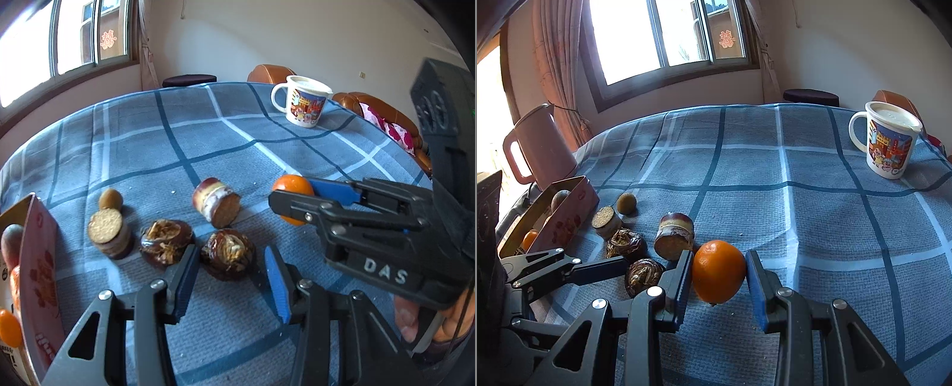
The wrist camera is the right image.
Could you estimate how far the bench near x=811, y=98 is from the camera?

Approximately 58.5in.

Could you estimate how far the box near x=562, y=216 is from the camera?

Approximately 7.8in.

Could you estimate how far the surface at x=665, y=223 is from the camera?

Approximately 6.3in.

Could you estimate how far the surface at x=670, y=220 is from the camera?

Approximately 6.3in.

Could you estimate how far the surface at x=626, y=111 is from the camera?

Approximately 43.4in.

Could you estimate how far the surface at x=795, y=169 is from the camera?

Approximately 9.2in.

